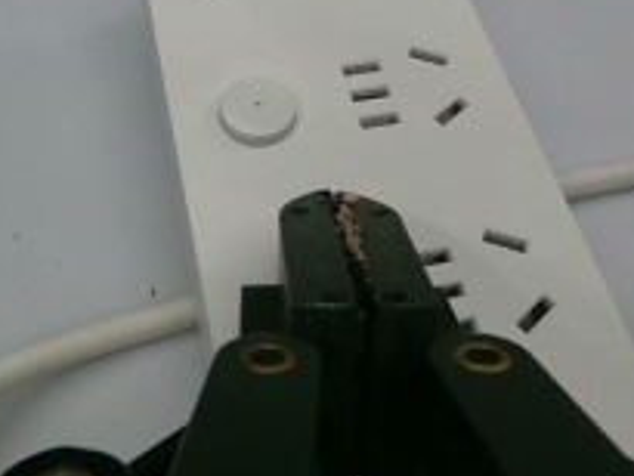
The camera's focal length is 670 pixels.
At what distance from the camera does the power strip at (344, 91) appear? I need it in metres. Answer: 0.123 metres
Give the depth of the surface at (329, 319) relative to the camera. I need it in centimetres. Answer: 7.7 centimetres
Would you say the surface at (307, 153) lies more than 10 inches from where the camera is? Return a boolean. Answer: false
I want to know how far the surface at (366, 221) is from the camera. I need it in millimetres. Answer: 96 millimetres
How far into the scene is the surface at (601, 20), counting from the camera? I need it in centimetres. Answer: 20.7 centimetres
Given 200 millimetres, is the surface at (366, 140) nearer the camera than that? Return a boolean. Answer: true
